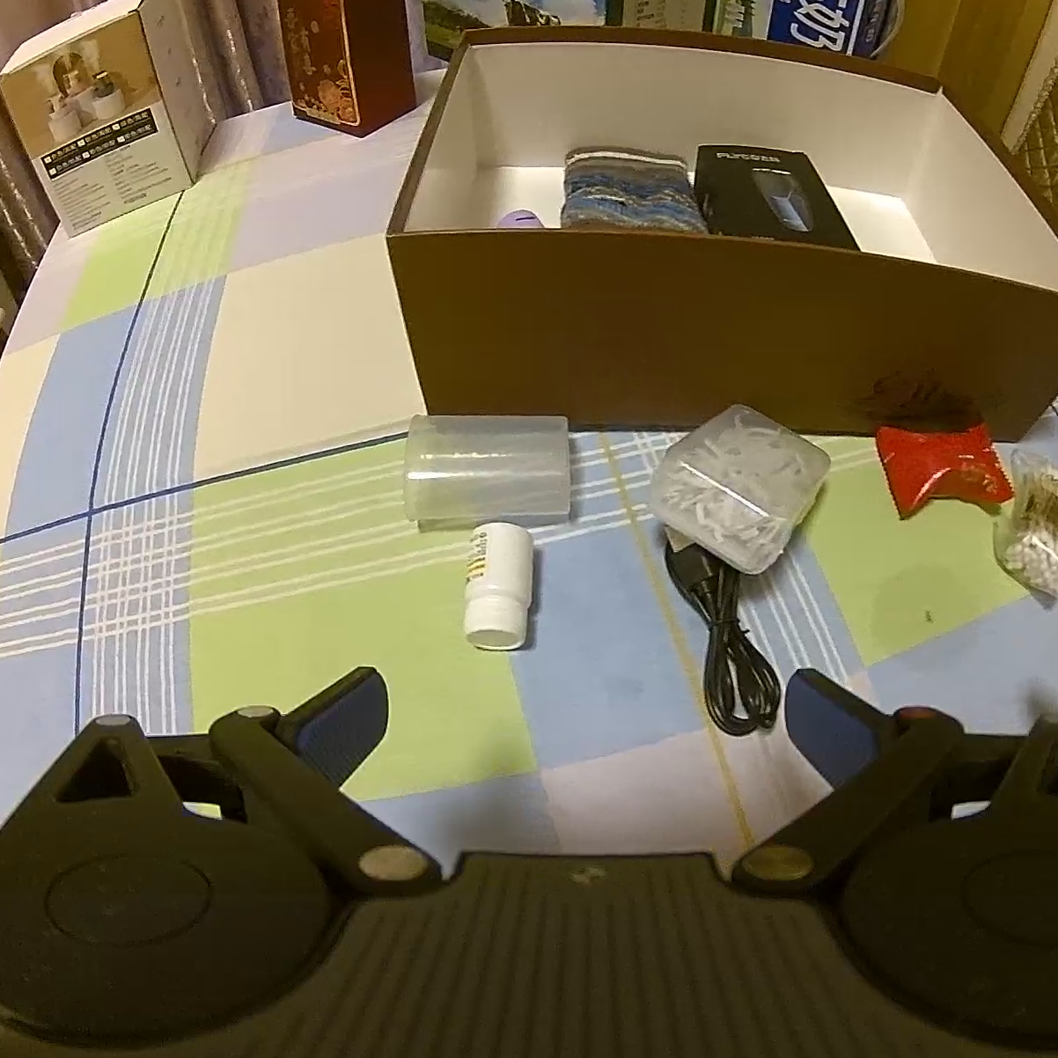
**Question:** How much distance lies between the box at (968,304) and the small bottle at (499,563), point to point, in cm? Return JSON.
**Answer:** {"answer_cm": 22.9}

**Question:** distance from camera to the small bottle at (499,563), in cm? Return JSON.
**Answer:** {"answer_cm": 26.0}

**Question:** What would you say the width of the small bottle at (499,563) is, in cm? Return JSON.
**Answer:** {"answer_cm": 2.6}

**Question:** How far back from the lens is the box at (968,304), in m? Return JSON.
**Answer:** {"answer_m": 0.239}

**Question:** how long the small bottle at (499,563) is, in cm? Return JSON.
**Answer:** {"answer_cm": 5.2}

